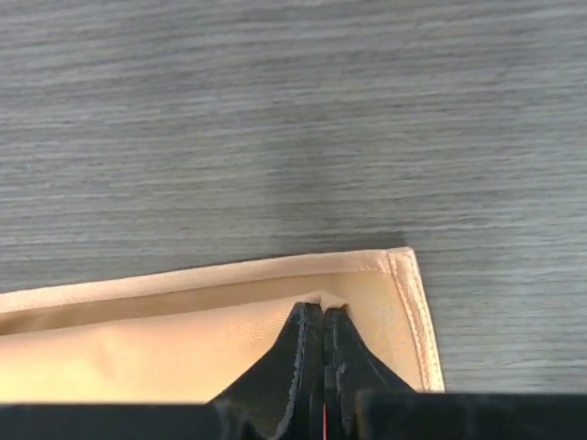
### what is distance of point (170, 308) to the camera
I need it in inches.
8.2 inches

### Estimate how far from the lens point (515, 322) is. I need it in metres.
0.180 metres

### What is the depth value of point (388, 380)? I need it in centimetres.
9.0 centimetres

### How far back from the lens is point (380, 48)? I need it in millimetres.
175 millimetres

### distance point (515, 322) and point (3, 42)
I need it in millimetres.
214 millimetres

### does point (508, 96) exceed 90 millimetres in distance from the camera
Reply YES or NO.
YES

